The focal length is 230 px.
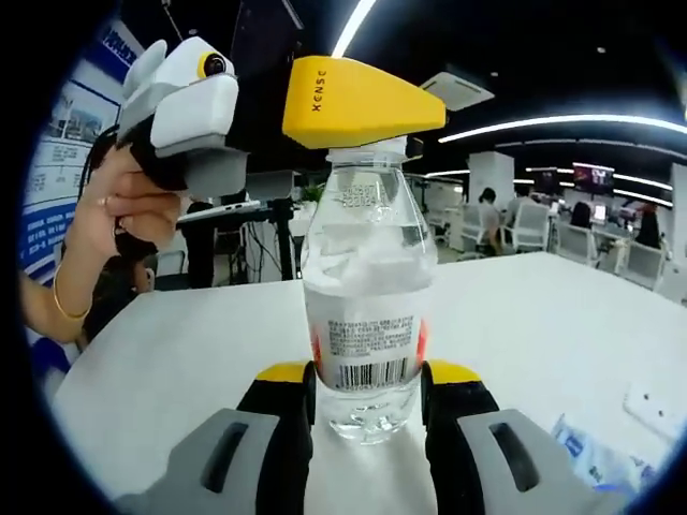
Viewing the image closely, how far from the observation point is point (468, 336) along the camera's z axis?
25.0cm

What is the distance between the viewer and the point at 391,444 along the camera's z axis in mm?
119

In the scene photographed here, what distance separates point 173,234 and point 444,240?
4169 mm

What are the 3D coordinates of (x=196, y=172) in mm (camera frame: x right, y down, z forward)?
(-70, -38, 71)

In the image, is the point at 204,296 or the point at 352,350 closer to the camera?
the point at 352,350

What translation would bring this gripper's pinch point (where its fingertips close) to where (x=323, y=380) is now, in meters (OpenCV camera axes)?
(-0.029, -0.004, -0.039)

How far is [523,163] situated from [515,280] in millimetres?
5002

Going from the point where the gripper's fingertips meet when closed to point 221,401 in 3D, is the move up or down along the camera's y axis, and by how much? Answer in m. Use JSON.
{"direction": "down", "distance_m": 0.064}

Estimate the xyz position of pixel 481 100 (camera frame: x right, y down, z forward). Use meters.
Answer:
(1.604, -2.225, 2.248)

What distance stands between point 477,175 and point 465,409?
5.139m

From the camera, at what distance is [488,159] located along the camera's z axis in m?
3.985

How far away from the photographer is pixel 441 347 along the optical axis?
0.765 feet

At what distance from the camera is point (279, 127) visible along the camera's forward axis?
2.73 inches

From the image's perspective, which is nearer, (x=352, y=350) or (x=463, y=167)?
(x=352, y=350)

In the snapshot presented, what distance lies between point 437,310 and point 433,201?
471.0cm

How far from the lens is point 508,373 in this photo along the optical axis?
0.174 meters

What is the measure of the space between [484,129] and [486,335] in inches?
171.13

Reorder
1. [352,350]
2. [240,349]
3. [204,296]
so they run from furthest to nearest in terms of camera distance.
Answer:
[204,296]
[240,349]
[352,350]

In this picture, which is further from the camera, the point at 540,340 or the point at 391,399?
the point at 540,340

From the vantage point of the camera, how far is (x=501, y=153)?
3.885 metres

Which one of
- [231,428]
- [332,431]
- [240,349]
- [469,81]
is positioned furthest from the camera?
[469,81]

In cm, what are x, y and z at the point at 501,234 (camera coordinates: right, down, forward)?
(165.2, -33.2, 239.0)

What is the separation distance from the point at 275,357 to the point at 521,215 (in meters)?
2.585

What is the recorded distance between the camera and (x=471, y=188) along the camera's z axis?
4335mm

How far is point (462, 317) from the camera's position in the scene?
29.8 centimetres

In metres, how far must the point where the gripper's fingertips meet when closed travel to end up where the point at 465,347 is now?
0.149

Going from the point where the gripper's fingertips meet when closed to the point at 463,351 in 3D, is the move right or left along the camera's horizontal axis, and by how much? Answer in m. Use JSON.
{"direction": "right", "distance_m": 0.097}
